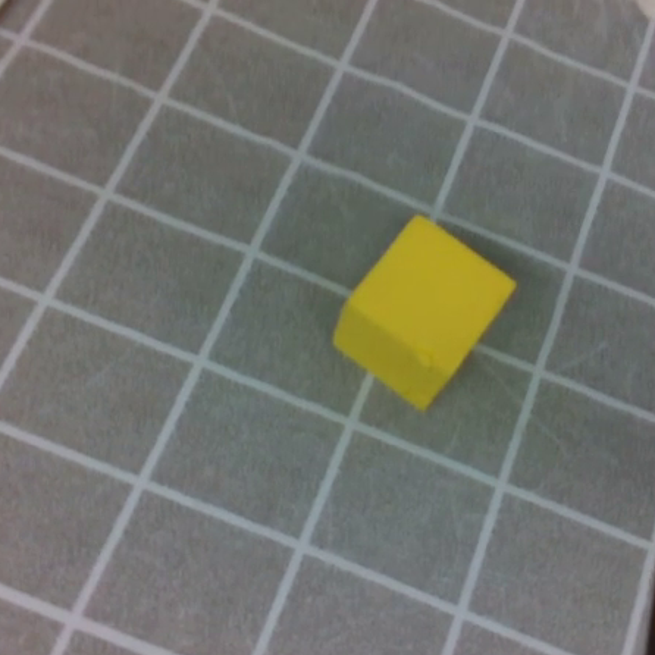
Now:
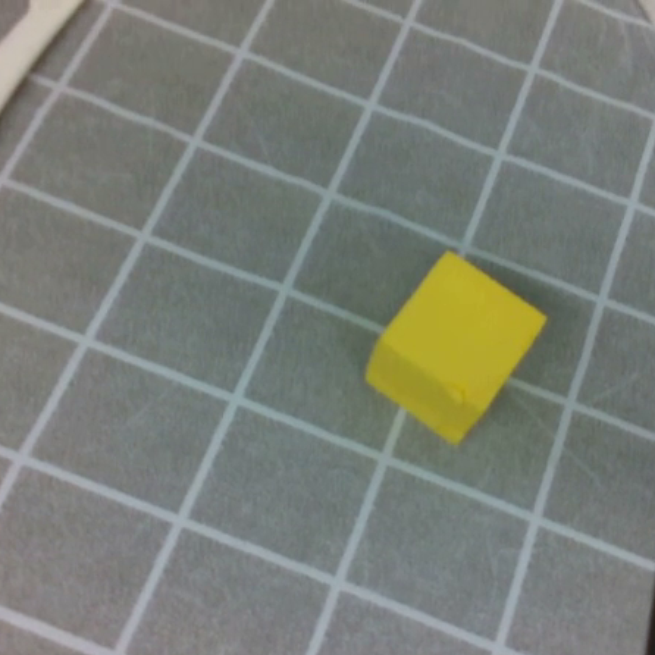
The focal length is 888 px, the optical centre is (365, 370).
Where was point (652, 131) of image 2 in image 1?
[626, 100]
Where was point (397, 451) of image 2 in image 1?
[363, 416]
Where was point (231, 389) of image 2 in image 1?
[195, 352]
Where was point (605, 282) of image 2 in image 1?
[576, 250]
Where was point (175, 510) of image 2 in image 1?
[136, 472]
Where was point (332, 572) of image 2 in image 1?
[296, 535]
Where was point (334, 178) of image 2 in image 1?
[303, 139]
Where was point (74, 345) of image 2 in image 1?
[33, 304]
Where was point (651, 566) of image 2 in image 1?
[615, 533]
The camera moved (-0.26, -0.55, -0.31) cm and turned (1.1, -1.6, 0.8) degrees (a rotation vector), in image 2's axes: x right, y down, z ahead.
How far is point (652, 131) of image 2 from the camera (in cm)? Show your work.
Same point in image 1: (626, 100)
Lens distortion: small
Corrected for the turn = (626, 100) rotated by (-1.1, 1.6, -0.8) degrees = (648, 113)
Parallax in y = 113 - 131 = -18 px
Pixels from centre = 113 - 370 = -257 px
Depth = (focal length · move down - pixels from centre · move ahead) / parallax = (888 · (-0.55) - (-257) · (-0.31)) / (-18) = (-488.4 - 79.67) / (-18) = -568.07 / (-18) = 31.6 cm
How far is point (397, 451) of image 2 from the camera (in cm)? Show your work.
Same point in image 1: (363, 416)
Lens distortion: small
Corrected for the turn = (363, 416) rotated by (-1.1, 1.6, -0.8) degrees = (389, 433)
Parallax in y = 433 - 451 = -18 px
Pixels from centre = 433 - 370 = 63 px
Depth = (focal length · move down - pixels from centre · move ahead) / parallax = (888 · (-0.55) - 63 · (-0.31)) / (-18) = (-488.4 - (-19.53)) / (-18) = -468.87 / (-18) = 26.0 cm
